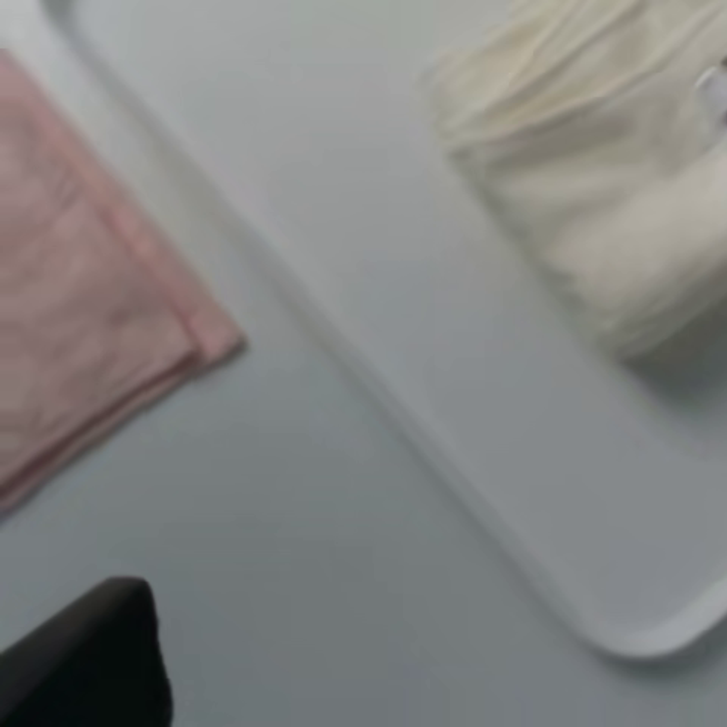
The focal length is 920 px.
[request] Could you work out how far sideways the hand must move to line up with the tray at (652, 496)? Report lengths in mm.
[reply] right by 70
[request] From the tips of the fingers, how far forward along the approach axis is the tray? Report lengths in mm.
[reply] 220
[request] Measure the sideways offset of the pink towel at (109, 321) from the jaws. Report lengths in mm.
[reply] left by 143
